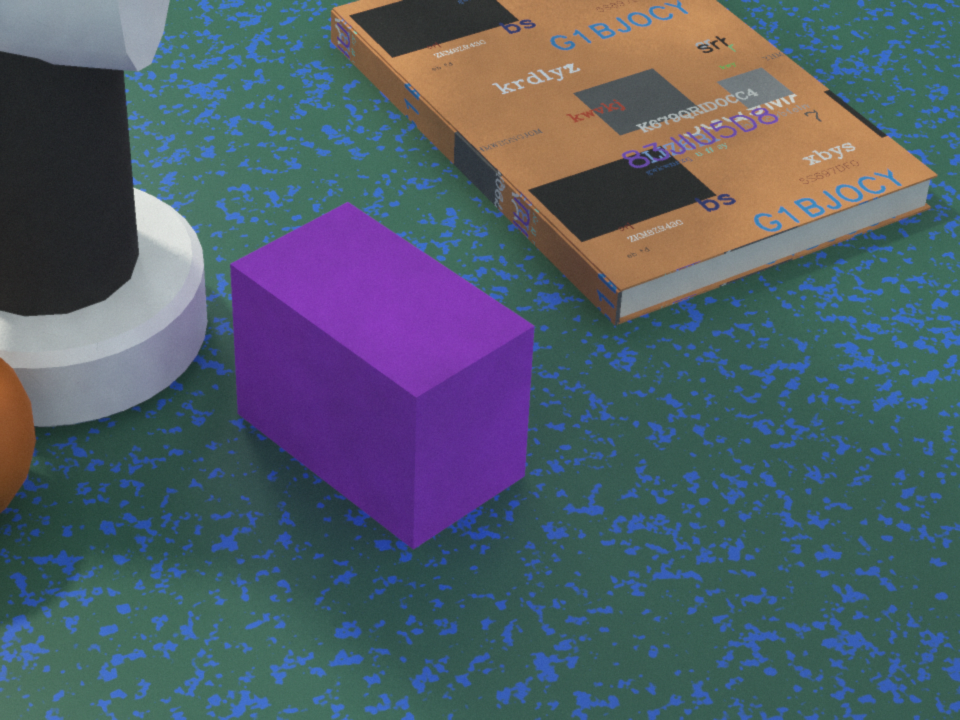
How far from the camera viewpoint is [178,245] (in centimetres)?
80.6

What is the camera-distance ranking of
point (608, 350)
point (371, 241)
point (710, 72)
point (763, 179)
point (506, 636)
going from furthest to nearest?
point (710, 72) > point (763, 179) > point (608, 350) > point (371, 241) > point (506, 636)

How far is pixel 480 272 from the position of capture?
2.809ft

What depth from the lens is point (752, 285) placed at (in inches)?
33.69

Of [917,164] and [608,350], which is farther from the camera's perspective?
[917,164]

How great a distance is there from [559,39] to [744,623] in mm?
333

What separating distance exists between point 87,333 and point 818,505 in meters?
0.26

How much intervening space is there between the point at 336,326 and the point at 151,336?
0.09m

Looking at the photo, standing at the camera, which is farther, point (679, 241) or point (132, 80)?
point (132, 80)

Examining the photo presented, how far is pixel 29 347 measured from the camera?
2.489ft

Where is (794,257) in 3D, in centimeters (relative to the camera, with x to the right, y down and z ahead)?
(12.5, -4.1, 86.9)

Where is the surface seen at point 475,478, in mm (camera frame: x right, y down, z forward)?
(-2, 40, 745)

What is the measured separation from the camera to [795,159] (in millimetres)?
892

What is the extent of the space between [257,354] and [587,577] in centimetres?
13.8

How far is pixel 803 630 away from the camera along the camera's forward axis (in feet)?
2.35

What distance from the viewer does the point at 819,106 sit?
92.3cm

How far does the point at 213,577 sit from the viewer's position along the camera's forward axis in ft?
2.38
